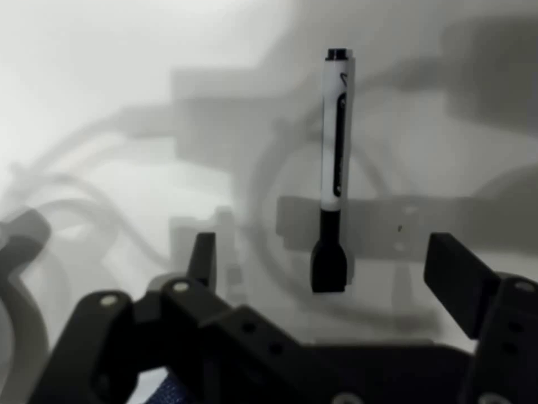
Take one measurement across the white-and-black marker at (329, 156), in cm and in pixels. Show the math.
Actual size ≈ 12.7 cm
Opposite edges: (328, 292), (331, 49)
Apparent size = √((331 − 328)² + (292 − 49)²) = 243 px
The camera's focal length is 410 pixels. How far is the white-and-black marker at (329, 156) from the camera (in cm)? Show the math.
Depth = focal length × actual size ÷ apparent size = 410 × 12.7 ÷ 243 = 21.4 cm
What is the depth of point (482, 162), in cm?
21.1
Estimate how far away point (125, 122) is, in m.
0.201
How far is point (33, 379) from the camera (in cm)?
25.5
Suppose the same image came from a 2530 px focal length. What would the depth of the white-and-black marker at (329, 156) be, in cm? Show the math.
Depth = focal length × actual size ÷ apparent size = 2530 × 12.7 ÷ 243 = 132.2 cm
